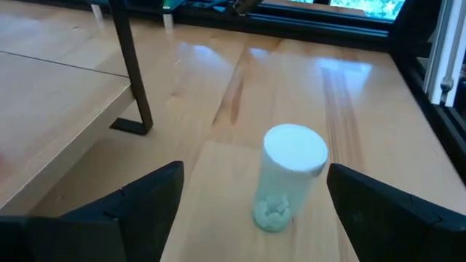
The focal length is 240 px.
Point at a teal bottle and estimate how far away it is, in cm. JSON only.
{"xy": [289, 177], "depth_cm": 9.4}
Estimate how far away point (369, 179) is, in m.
0.08
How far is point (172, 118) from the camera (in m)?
0.20
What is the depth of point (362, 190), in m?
0.08
